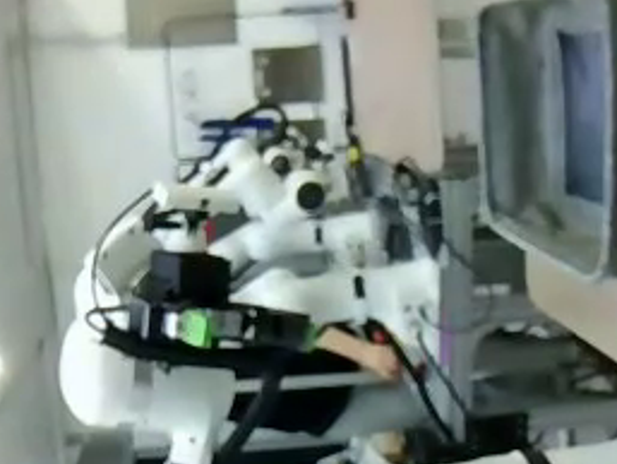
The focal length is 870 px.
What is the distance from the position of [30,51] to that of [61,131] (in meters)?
0.66

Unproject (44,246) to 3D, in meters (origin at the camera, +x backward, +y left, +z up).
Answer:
(-6.228, 1.929, -0.088)

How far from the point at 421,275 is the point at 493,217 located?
1.09 metres

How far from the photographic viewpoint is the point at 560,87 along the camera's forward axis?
0.83 meters

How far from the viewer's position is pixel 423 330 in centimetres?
193.2

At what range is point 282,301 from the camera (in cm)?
195.8

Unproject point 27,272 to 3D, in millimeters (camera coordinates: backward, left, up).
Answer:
(-5627, 1864, -254)

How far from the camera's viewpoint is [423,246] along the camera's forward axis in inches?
79.99

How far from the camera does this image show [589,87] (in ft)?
2.52

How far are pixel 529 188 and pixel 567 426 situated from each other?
4.253ft

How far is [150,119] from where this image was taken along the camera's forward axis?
20.830 ft

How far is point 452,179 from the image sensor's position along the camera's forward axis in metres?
1.85

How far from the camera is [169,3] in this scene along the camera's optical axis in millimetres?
6355

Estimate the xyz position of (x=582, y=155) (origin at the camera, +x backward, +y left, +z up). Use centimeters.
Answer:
(-80.3, -25.9, 7.5)

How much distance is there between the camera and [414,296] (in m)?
1.92
